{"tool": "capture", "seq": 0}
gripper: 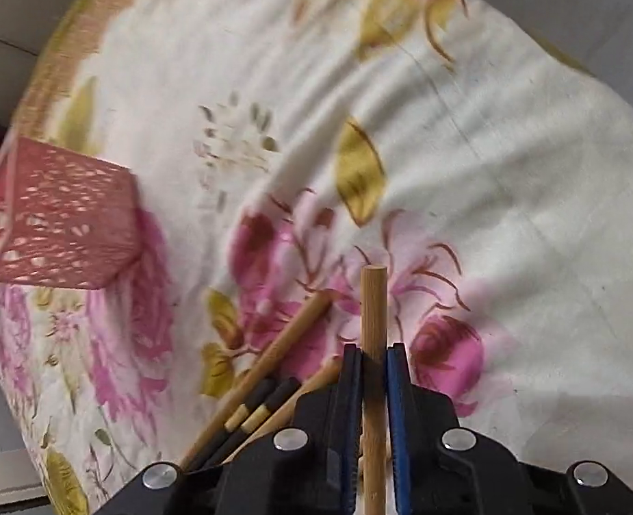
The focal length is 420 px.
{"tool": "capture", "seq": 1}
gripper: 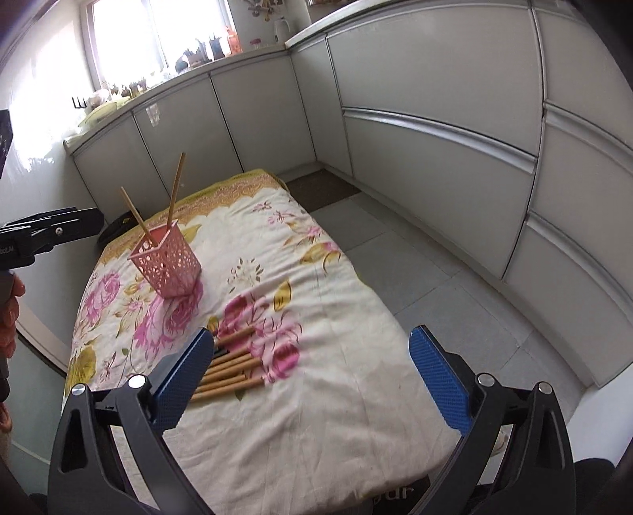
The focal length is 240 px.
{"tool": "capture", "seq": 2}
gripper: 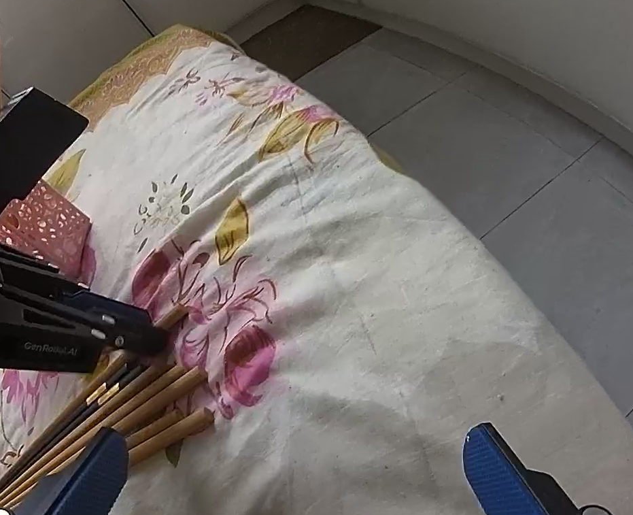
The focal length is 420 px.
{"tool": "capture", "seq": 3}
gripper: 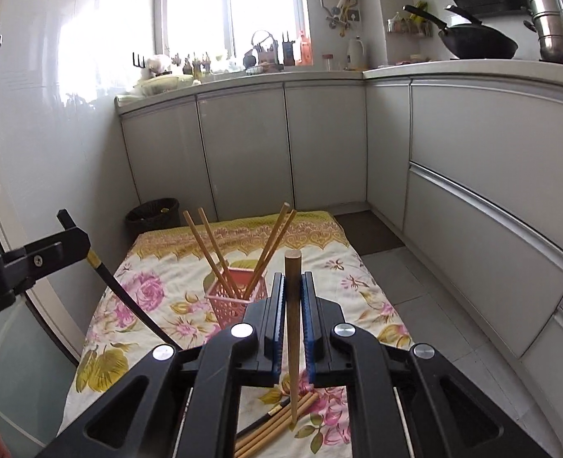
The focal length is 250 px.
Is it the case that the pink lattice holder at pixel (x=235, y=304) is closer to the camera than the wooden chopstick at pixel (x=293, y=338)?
no
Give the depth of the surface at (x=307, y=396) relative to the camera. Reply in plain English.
0.289 m, roughly.
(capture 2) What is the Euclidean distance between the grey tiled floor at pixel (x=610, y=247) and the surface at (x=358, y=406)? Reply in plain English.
~0.483 m
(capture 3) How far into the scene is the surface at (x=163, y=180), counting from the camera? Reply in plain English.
Close to 1.151 m.
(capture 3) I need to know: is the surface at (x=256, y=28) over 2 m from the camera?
no
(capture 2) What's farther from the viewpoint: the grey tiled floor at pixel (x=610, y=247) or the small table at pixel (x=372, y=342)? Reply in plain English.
That would be the grey tiled floor.
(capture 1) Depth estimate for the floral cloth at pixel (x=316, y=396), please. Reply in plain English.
Depth: 0.205 m.
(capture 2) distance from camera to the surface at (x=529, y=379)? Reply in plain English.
It's roughly 0.143 m from the lens.
